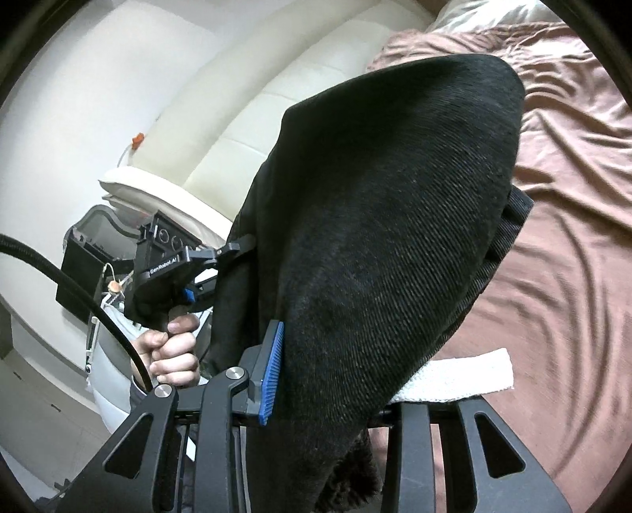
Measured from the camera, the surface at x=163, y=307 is 207 mm away.
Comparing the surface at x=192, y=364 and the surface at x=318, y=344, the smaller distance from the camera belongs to the surface at x=318, y=344.
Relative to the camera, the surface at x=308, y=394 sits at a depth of 82 mm.
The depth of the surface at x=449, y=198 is 65 mm.
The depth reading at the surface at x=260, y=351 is 94 mm.
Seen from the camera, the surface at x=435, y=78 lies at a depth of 72 mm.
